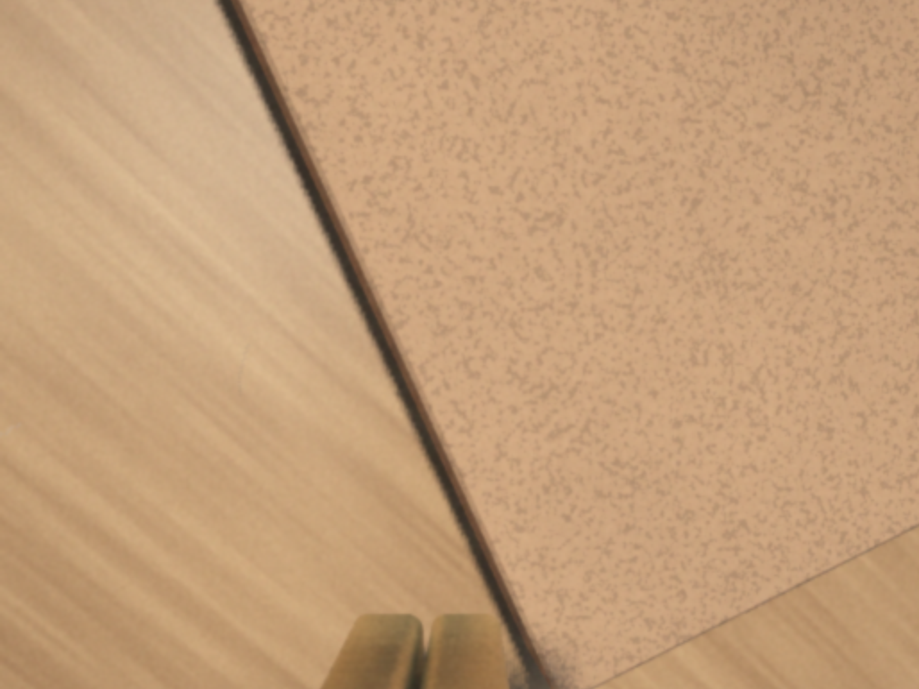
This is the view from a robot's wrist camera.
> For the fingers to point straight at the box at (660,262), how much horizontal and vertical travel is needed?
3.3 cm right and 5.2 cm up should do it.
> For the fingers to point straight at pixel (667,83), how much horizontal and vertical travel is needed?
3.4 cm right and 7.7 cm up should do it.
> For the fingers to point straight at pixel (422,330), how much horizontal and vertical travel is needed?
0.2 cm left and 4.3 cm up should do it.
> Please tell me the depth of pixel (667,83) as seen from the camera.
About 12.0 cm from the camera.
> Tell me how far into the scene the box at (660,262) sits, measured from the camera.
Maybe 12.2 cm.
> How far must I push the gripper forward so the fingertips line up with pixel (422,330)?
2.0 cm or so.
